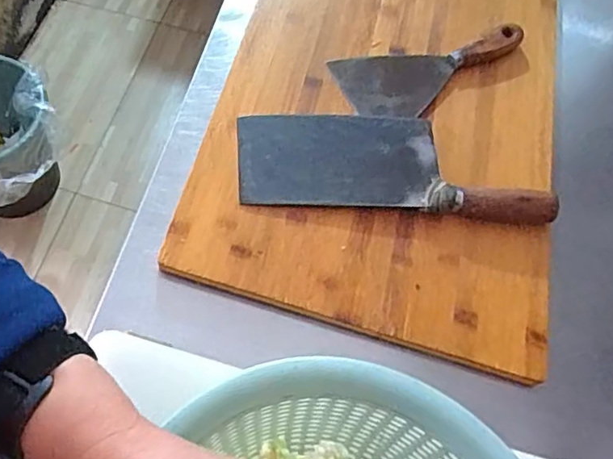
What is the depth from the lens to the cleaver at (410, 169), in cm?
55.1
